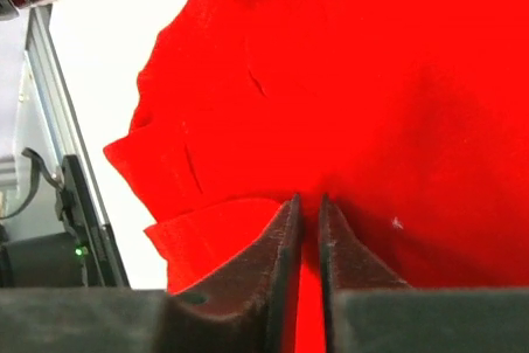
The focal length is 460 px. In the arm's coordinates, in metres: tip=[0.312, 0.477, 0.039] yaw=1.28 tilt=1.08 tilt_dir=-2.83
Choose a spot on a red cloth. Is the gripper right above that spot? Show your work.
Red cloth: at (382, 47)
Where the gripper would land: (316, 209)
Error right in the image ≈ 0.028 m
Error up in the image ≈ 0.049 m
Image right, in the arm's axes = (cos(yaw), sin(yaw)) = (cos(1.28), sin(1.28)) = (0.287, 0.958)
Image up, in the arm's axes = (-sin(yaw), cos(yaw)) = (-0.958, 0.287)
Move = error right * image right + error up * image up = 0.028 * (0.287, 0.958) + 0.049 * (-0.958, 0.287) = (-0.039, 0.041) m
Goal = tip + move = (0.312, 0.477) + (-0.039, 0.041) = (0.273, 0.518) m
Distance to move = sqrt((-0.039)^2 + 0.041^2) = 0.057 m
Lined up (within 0.02 m)? 0.057 >= 0.02, so no
